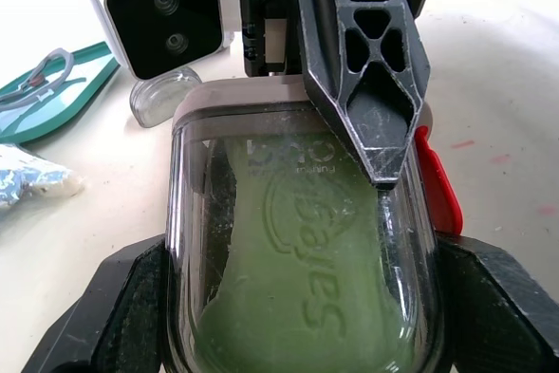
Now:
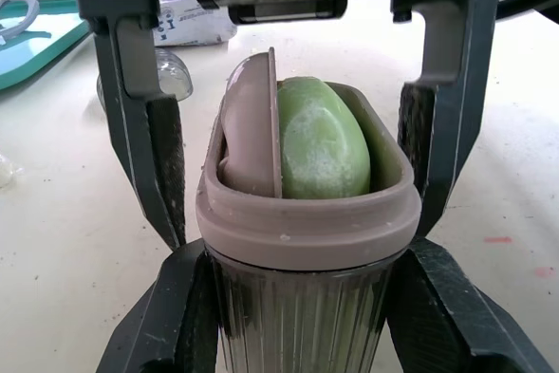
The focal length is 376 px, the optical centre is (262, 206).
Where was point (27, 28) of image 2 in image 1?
[67, 78]
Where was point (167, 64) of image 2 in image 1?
[182, 74]
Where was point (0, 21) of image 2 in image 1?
[46, 77]
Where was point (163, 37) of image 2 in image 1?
hidden
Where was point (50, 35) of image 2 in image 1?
[86, 79]
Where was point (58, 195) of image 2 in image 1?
[117, 189]
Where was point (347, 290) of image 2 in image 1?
on the gripper
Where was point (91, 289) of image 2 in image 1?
hidden
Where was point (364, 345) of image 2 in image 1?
on the gripper
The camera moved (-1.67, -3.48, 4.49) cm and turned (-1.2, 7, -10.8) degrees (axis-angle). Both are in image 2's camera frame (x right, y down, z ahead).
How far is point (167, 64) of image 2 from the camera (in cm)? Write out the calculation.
Same point in image 1: (182, 74)
Lens distortion: small
Without the rotation = (182, 74) rotated by (1.2, -7, 10.8) degrees = (160, 43)
Parallax in y = 43 − 64 = -21 px
Pixels from centre = 43 − 206 = -163 px
Depth = (focal length × move down − pixels from centre × move ahead) / parallax = (376 × (-3.48) − (-163) × 4.49) / (-21) = (-1308.48 − (-731.87)) / (-21) = -576.61 / (-21) = 27.5 cm
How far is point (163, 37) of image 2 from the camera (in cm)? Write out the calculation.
Same point in image 1: hidden, so can't triangulate
Estimated depth ≈ 33.7 cm
